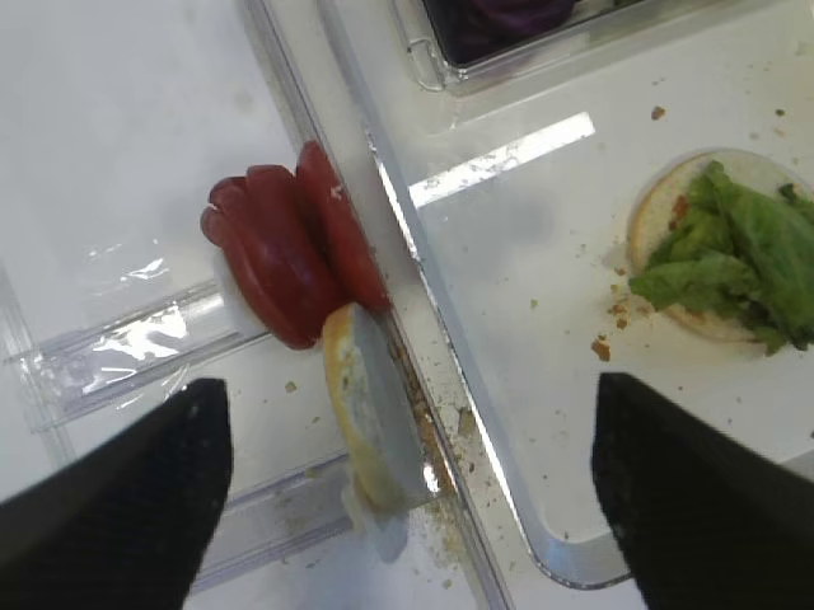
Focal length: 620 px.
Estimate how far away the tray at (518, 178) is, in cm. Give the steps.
Real span ~ 25.2 cm
Opposite edges: (567, 54), (567, 583)
Apparent span = 583 - 54 = 529 px
Distance from the camera = focal length * real span / apparent span = 620 * 25.2 / 529 = 29.5 cm
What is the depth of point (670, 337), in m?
0.30
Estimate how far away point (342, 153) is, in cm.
31.0
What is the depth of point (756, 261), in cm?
26.1
